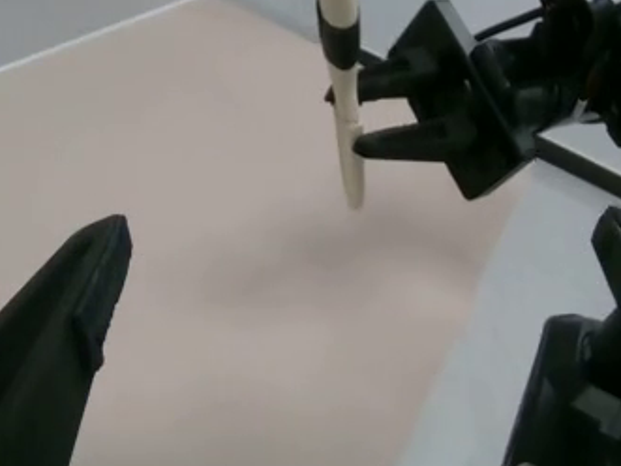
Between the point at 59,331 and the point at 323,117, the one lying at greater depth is the point at 323,117.
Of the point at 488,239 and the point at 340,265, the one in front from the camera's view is the point at 340,265.
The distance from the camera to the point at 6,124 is 64.3 cm.
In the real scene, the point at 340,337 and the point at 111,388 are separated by 20.3 cm, point to point.
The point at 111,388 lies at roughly 44.7 cm from the camera.
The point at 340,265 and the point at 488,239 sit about 22.2 cm from each other.
